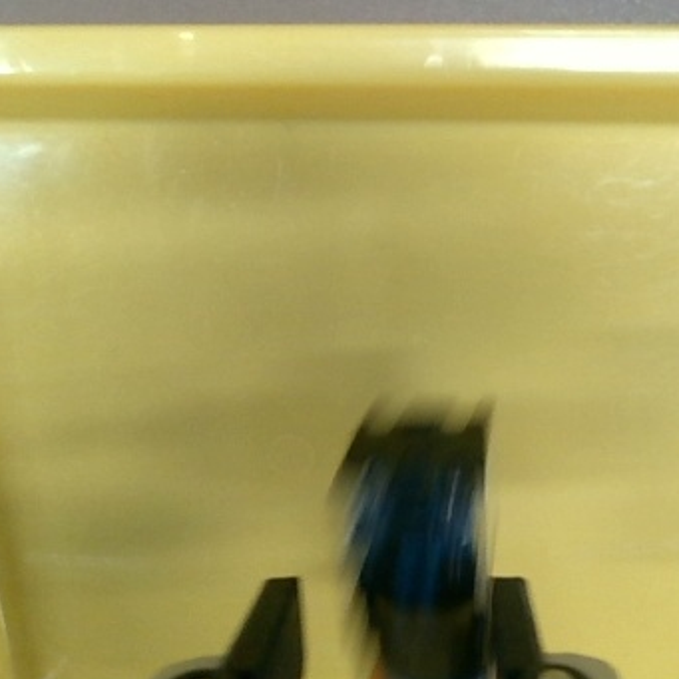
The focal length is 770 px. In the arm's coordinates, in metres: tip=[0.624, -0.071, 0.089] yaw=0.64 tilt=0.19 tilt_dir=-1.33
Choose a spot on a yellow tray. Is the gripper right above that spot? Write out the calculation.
Yellow tray: at (124, 269)
Spot straight below the gripper: (393, 618)
Offset right in the picture ≈ -0.093 m
Offset up in the picture ≈ 0.057 m
Picture right, in the arm's axes = (cos(yaw), sin(yaw)) = (cos(0.64), sin(0.64)) = (0.802, 0.597)
Picture up, in the arm's axes = (-sin(yaw), cos(yaw)) = (-0.597, 0.802)
Move = offset right * picture right + offset up * picture up = -0.093 * (0.802, 0.597) + 0.057 * (-0.597, 0.802) = (-0.109, -0.010) m
Goal = tip + move = (0.624, -0.071) + (-0.109, -0.010) = (0.515, -0.081) m
Length of the move = sqrt((-0.109)^2 + (-0.010)^2) = 0.109 m
Lined up (within 0.02 m)? 0.109 >= 0.02, so no
